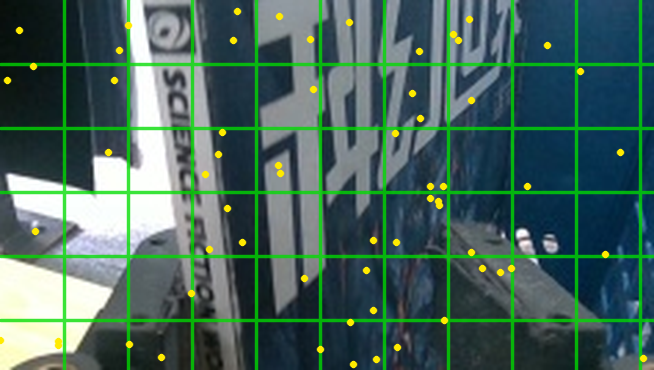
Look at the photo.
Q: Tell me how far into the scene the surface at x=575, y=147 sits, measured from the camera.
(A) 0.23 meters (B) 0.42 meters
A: A
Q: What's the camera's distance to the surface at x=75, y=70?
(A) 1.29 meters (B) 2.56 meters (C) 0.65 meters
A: A
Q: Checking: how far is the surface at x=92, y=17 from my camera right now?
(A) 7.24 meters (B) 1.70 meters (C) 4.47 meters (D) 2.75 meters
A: B
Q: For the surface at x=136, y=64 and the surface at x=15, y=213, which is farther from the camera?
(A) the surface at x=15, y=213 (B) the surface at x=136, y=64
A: B
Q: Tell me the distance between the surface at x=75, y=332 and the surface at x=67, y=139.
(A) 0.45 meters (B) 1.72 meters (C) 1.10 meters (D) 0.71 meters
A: C
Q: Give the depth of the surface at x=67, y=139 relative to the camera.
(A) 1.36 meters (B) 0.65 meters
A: A
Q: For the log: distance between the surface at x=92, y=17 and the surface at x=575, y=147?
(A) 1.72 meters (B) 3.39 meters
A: A
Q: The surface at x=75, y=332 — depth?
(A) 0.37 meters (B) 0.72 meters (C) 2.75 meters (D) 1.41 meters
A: A
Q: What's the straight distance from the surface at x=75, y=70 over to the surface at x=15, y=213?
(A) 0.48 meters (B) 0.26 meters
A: A
